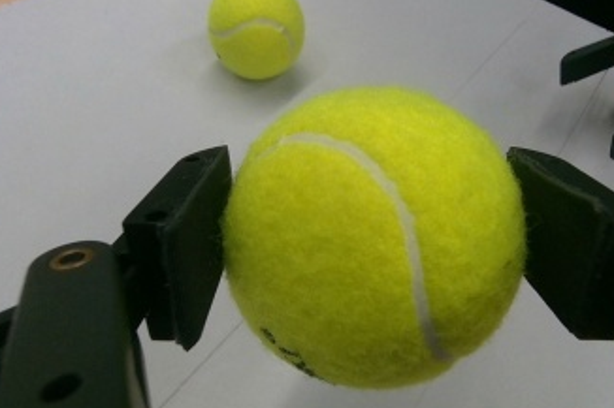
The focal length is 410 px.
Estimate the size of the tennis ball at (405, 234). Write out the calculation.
True size: about 6.7 cm
Endpoints: (224, 250), (523, 225)
Size in pixels = sqrt((523 - 224)^2 + (250 - 225)^2) = 300 px
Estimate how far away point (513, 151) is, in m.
0.11
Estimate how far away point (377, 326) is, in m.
0.08
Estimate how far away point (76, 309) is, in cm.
6.2
